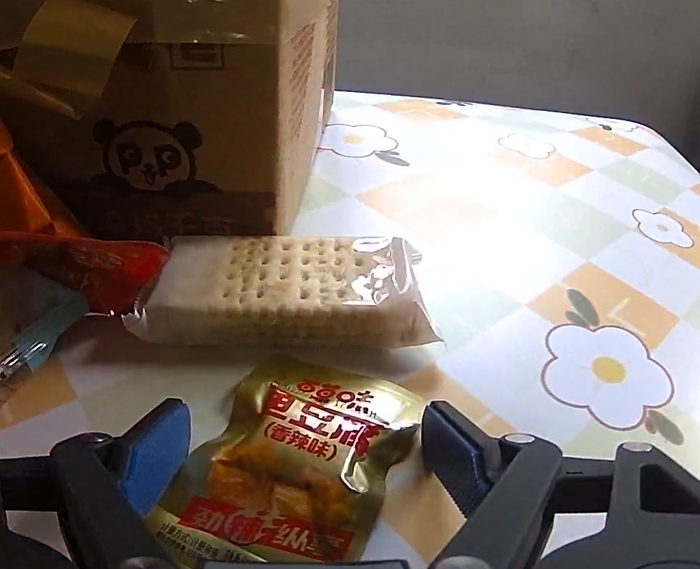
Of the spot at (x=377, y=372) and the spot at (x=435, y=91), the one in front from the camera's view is the spot at (x=377, y=372).
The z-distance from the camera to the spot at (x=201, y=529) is 13.0 cm.
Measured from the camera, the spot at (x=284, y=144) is 19.8 cm away.
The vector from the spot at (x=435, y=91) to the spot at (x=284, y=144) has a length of 138.5 cm.
